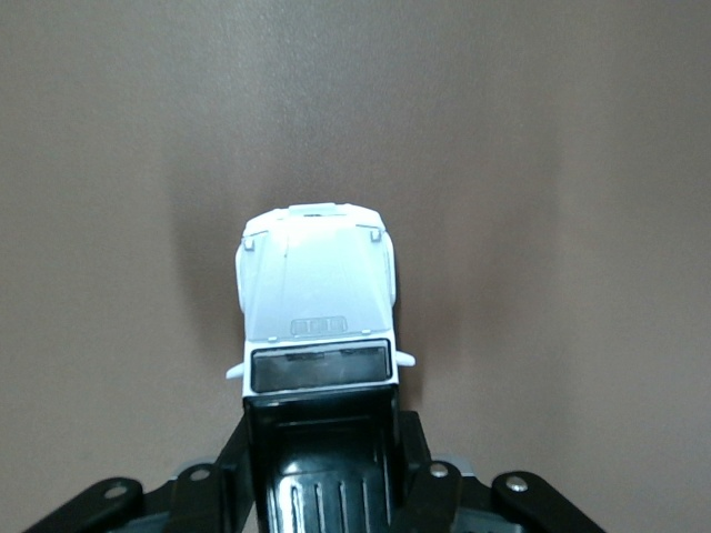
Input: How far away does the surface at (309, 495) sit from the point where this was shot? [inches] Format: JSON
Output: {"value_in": 5}
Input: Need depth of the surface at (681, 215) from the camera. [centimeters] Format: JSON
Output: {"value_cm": 16}
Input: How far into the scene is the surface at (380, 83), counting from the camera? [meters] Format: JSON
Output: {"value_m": 0.15}
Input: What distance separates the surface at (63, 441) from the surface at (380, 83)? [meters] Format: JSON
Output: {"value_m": 0.18}
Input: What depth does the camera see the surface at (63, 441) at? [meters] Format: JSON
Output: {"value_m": 0.17}
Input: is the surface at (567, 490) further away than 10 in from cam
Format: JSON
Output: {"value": false}
